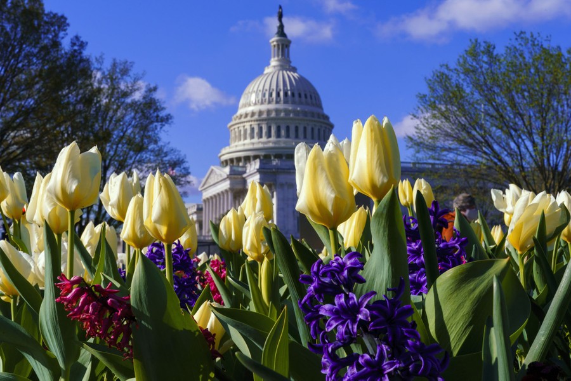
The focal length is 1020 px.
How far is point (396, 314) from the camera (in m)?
0.71
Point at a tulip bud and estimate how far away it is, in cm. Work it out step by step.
Pixel: (326, 187)
Edges: (328, 227), (330, 138)
Size in pixels = √((330 - 328)² + (227 - 138)²) = 89 px
Physical size ≈ 7.6 cm
Distance from the camera = focal length × physical size / size in pixels = 1020 × 7.6 / 89 = 87.1 cm
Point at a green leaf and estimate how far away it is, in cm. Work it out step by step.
Pixel: (54, 310)
Edges: (45, 223), (63, 371)
Size in pixels = √((63 - 45)² + (371 - 223)²) = 149 px
Physical size ≈ 13.2 cm
Distance from the camera = focal length × physical size / size in pixels = 1020 × 13.2 / 149 = 90.4 cm
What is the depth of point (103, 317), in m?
0.81
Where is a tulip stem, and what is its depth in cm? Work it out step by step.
Pixel: (70, 242)
Edges: (70, 279), (72, 210)
Size in pixels = √((72 - 70)² + (279 - 210)²) = 69 px
Physical size ≈ 6.7 cm
Distance from the camera = focal length × physical size / size in pixels = 1020 × 6.7 / 69 = 99.0 cm
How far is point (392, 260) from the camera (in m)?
0.76
